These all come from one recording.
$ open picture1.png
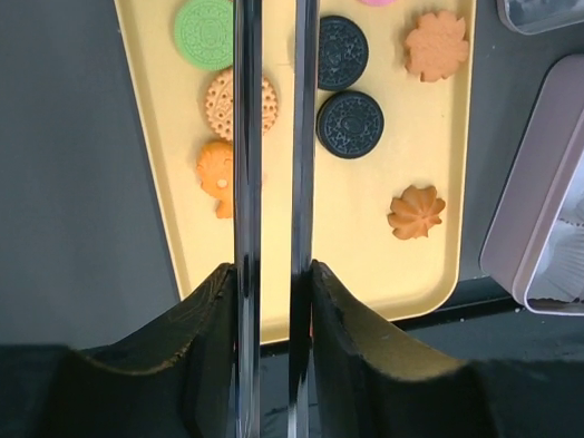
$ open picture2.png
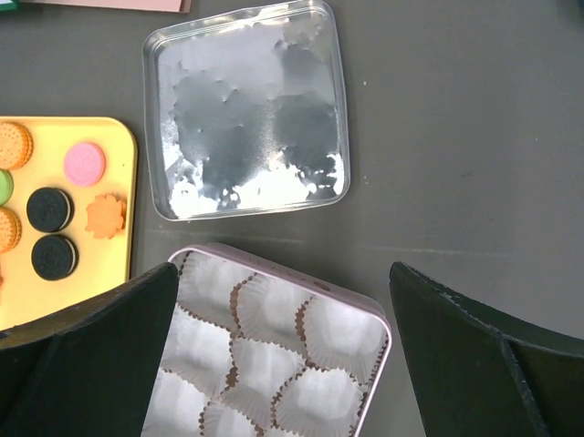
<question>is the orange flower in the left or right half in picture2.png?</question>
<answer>Left</answer>
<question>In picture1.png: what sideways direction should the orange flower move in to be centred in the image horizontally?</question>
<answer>Left</answer>
